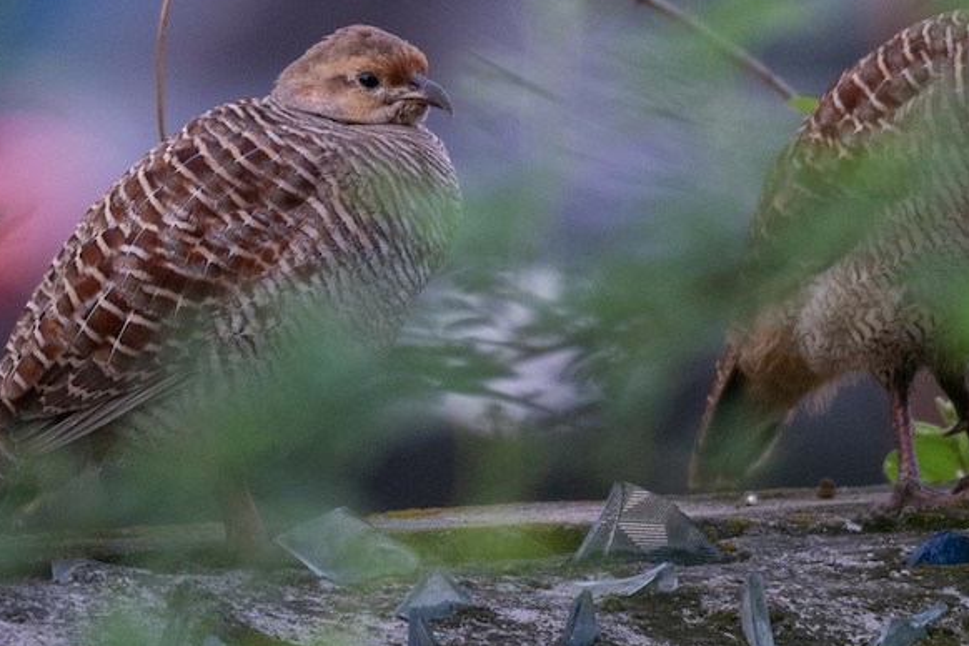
How far back from the lens is the broken glass shard located at (645, 531)?
approx. 0.899 m
